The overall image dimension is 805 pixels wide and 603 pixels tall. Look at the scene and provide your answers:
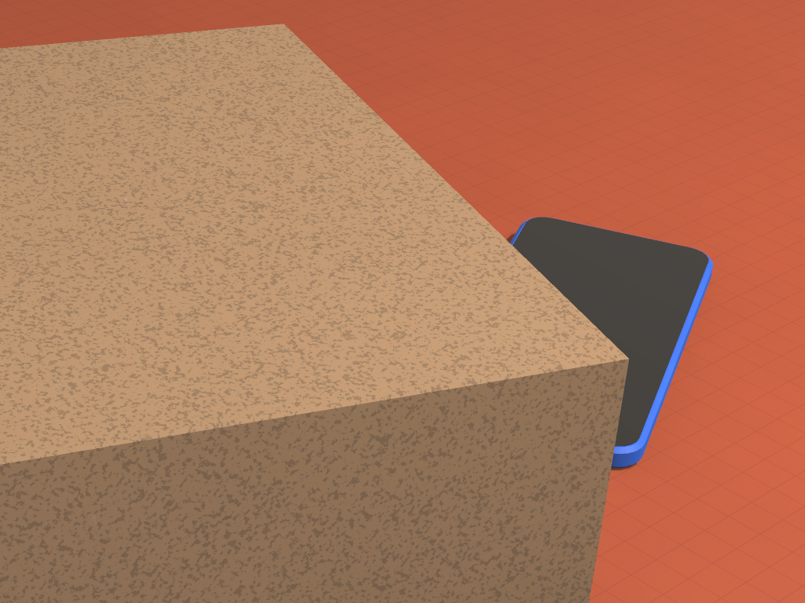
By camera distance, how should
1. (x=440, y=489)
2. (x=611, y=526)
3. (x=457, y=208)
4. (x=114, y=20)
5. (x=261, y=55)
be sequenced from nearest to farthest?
(x=440, y=489) → (x=457, y=208) → (x=611, y=526) → (x=261, y=55) → (x=114, y=20)

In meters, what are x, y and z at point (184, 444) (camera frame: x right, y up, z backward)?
(-0.052, -0.034, -0.510)

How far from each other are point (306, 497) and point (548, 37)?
20.70 inches

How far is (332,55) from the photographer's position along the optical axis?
978 mm

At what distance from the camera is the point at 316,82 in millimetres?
696

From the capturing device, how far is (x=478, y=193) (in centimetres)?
86.6

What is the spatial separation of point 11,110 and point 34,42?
312mm

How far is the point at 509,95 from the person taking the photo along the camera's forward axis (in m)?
0.956

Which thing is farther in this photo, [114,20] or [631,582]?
[114,20]

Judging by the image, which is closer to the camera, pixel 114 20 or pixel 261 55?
pixel 261 55

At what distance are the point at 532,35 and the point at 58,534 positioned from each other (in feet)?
1.850

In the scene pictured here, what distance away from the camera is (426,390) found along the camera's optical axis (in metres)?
0.535

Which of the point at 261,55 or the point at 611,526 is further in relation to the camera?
the point at 261,55

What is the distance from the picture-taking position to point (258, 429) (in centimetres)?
51.8

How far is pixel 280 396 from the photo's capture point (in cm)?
52.5

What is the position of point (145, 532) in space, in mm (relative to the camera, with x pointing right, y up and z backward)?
(-62, -56, -518)

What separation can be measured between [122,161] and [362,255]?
0.086 metres

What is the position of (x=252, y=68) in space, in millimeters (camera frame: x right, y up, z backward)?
(-49, 76, -702)

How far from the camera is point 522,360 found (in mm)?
552

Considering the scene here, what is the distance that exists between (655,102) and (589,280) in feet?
0.645

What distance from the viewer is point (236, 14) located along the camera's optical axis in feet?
3.317

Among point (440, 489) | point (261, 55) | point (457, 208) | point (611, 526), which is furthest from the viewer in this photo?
point (261, 55)

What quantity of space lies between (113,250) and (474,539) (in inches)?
4.91
